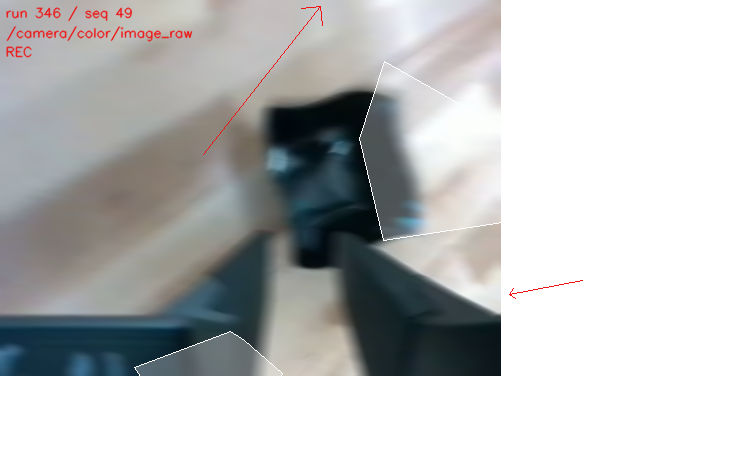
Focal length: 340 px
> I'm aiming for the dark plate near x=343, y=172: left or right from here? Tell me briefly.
Right, no doubt.
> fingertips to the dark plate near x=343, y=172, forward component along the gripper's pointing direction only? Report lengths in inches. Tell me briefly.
2.7 in in the pointing direction.
